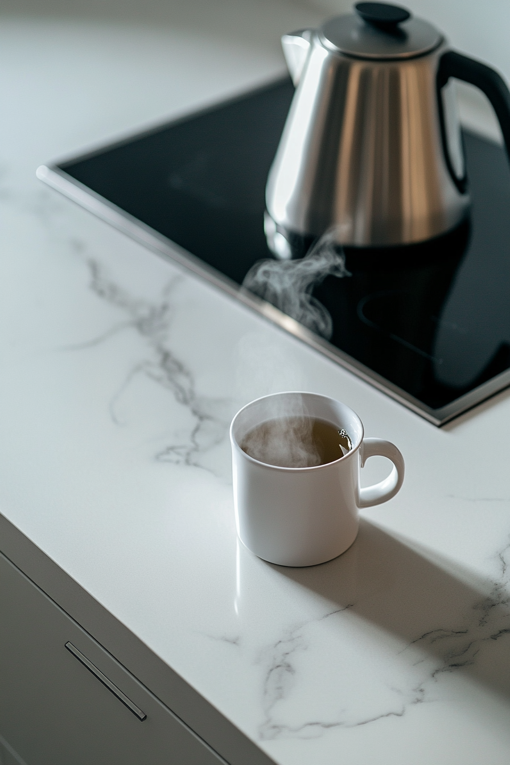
Input: How wide is the white ceramic mug near (x=305, y=493), so I know how far to open the claw?
A) 97 millimeters
B) 44 millimeters
C) 20 millimeters
Output: A)
Input: What distance is there between the white ceramic mug near (x=305, y=493) and the tea in mug near (x=296, y=442)?
A) 32 millimeters
B) 70 millimeters
C) 47 millimeters
Output: C)
Input: So how long's the mug rim?
A) 187 millimeters
B) 84 millimeters
C) 125 millimeters
Output: B)
Input: Can u tell how long the tea in mug near (x=296, y=442) is
A) 37 millimeters
B) 70 millimeters
Output: B)
Input: What's the camera's distance to the tea in mug near (x=296, y=442)?
A) 764 millimeters
B) 422 millimeters
C) 1382 millimeters
Output: A)
